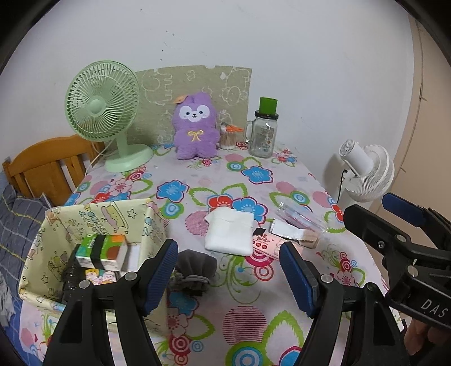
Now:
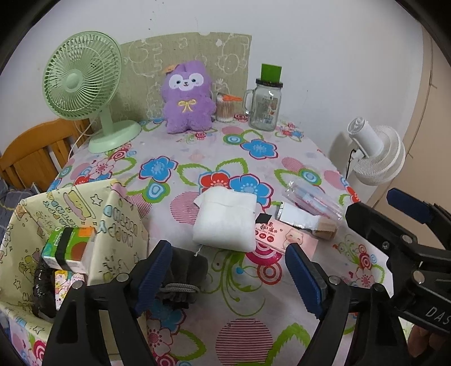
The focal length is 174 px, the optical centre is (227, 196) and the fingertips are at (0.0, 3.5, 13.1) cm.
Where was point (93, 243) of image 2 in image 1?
[127, 246]
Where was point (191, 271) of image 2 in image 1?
[205, 267]
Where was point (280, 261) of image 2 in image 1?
[273, 263]
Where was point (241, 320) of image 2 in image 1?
[242, 307]
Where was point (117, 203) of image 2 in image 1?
[153, 216]
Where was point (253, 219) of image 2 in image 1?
[251, 232]
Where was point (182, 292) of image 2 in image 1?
[198, 282]
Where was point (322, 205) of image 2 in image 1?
[307, 220]
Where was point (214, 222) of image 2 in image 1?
[221, 234]
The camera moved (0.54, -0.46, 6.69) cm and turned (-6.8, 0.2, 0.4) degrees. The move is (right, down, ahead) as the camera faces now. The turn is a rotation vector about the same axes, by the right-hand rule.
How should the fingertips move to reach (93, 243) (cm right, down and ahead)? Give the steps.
Same point in image 1: (127, 246)
Lens distortion: too large to triangulate
Estimated depth ~ 14.8 cm
Right of the camera ~ -15.2 cm
Down from the camera ~ 5.4 cm
Offset = (right, down, depth) - fingertips = (-15.2, 5.4, 14.8) - (0.0, 3.5, 13.1) = (-15.2, 1.9, 1.7) cm
Would closing now pinch that exact spot? no
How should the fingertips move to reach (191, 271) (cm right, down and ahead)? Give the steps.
Same point in image 1: (205, 267)
Lens distortion: small
With the camera's turn undone = (205, 267) rotated by (6.8, -0.2, -0.4) degrees = (206, 244)
Parallax in y = 244 - 271 = -27 px
Pixels from centre = 244 - 196 = 48 px
Depth = (focal length * move down - pixels from centre * move ahead) / parallax = (174 * (-0.46) - 48 * 6.69) / (-27) = (-80.04 - 321.12) / (-27) = -401.16 / (-27) = 14.9 cm
Right of the camera ~ -3.3 cm
Down from the camera ~ 7.0 cm
Offset = (right, down, depth) - fingertips = (-3.3, 7.0, 14.9) - (0.0, 3.5, 13.1) = (-3.3, 3.5, 1.8) cm
Would closing now pinch that exact spot? no
